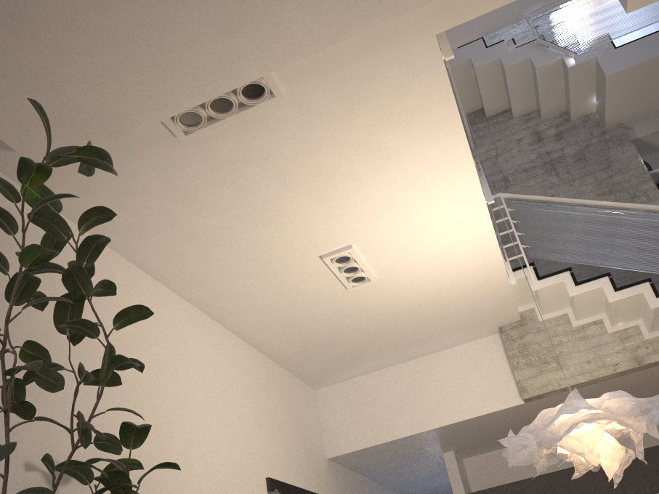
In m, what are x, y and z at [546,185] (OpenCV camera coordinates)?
(2.50, -0.71, 7.45)

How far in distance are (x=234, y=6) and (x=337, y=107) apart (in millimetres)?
974

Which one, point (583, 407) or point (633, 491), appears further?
point (633, 491)

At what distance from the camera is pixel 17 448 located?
3.04 metres

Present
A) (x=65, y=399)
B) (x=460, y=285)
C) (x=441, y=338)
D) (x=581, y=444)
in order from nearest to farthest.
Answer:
(x=65, y=399), (x=581, y=444), (x=460, y=285), (x=441, y=338)

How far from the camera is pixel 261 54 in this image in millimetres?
3148

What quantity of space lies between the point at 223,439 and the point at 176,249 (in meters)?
1.57

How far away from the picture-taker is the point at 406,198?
15.0ft

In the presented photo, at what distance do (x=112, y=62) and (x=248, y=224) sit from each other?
5.50 feet

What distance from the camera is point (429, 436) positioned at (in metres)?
7.07

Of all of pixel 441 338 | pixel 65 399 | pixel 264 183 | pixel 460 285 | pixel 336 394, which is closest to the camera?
pixel 65 399

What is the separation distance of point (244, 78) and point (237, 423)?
10.2 ft

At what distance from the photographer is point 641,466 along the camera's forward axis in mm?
7276

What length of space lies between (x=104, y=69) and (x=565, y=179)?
5.73 m

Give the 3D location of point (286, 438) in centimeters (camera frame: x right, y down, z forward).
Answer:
(-42, 187, 620)

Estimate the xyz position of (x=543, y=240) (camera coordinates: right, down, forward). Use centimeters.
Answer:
(206, -7, 620)

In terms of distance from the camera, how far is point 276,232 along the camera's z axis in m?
4.64

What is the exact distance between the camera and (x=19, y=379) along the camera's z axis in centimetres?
254

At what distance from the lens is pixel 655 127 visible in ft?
24.6

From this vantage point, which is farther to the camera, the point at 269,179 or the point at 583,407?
the point at 269,179

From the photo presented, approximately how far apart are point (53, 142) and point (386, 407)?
191 inches

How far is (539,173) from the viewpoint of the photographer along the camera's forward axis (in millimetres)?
7547

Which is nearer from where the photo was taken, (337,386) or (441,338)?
(441,338)
